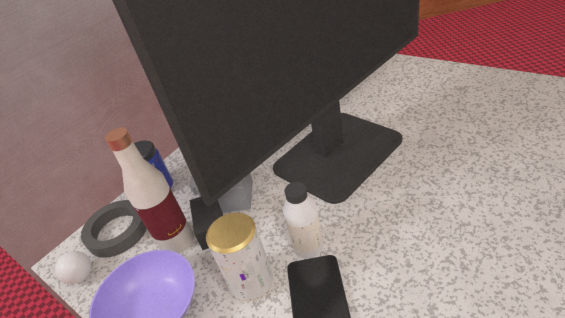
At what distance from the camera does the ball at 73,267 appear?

Approx. 24.3 inches.

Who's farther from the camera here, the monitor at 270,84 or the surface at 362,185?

The surface at 362,185.

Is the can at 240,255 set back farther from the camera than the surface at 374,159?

No.

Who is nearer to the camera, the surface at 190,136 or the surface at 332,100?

The surface at 190,136.

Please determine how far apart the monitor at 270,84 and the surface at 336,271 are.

Approx. 11.1 inches.

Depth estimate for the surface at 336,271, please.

Approx. 22.3 inches.

